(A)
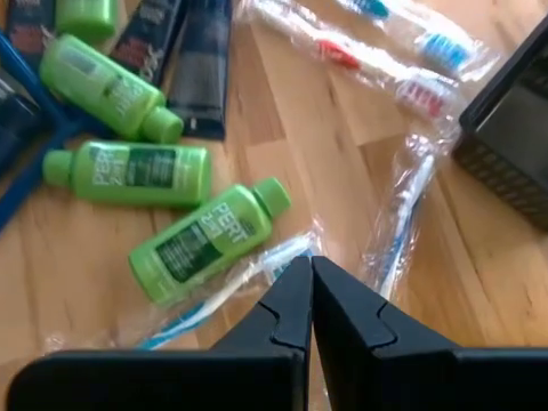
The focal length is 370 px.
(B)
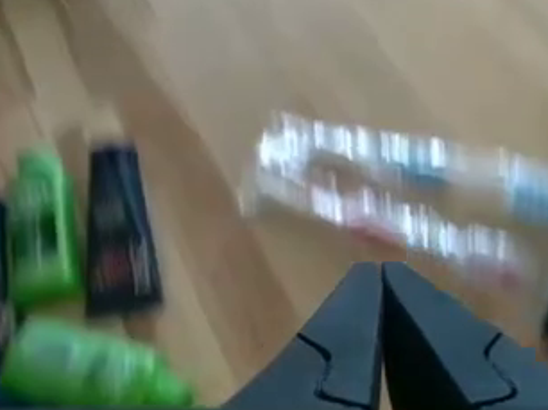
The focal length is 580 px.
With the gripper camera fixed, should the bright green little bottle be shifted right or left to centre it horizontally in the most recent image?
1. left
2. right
2. right

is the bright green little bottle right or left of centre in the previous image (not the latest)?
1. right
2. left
2. left

